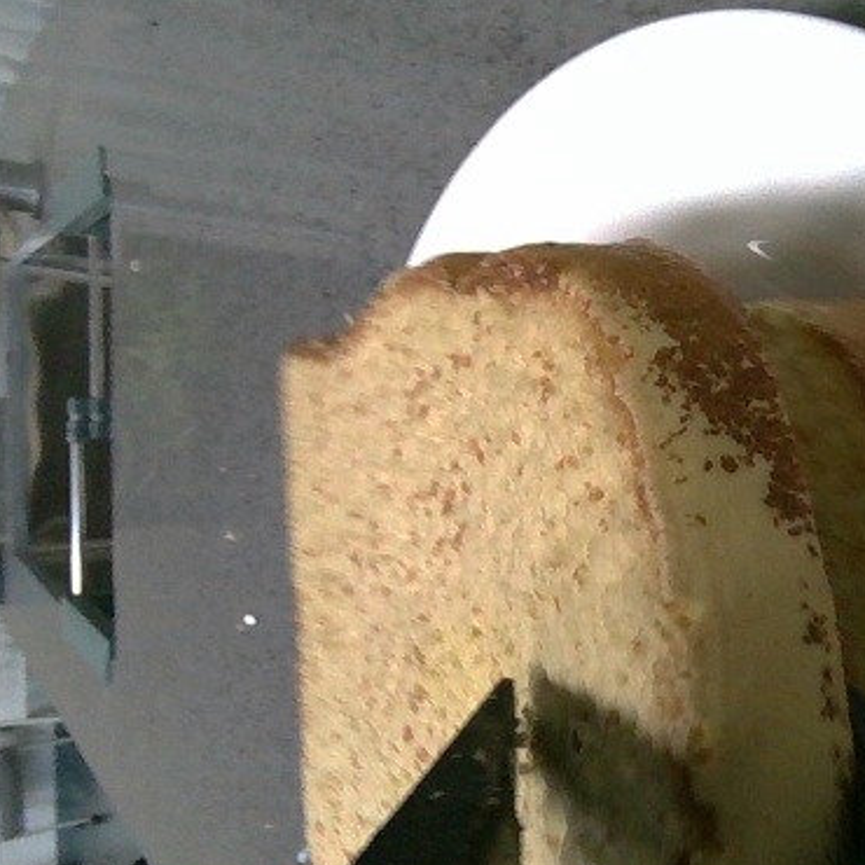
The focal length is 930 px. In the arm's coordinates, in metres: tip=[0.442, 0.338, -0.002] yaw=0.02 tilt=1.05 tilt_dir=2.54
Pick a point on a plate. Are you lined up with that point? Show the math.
Plate: pixel (793, 150)
Where the gripper would land if it went straight down: (646, 704)
Gap right in the picture ≈ -0.012 m (measured parallel to the ground, though from here the point appears right of the landing spot)
Gap up in the picture ≈ 0.072 m
Picture right, in the arm's axes = (cos(yaw), sin(yaw)) = (cos(0.02), sin(0.02)) = (1.000, 0.020)
Picture up, in the arm's axes = (-sin(yaw), cos(yaw)) = (-0.020, 1.000)
Move = gap right × picture right + gap up × picture up = -0.012 × (1.000, 0.020) + 0.072 × (-0.020, 1.000) = (-0.013, 0.072) m
Goal = tip + move = (0.442, 0.338) + (-0.013, 0.072) = (0.429, 0.410) m
Length of the move = √((-0.013)² + 0.072²) = 0.073 m
Lined up (within 0.02 m)? 0.073 ≥ 0.02, so no
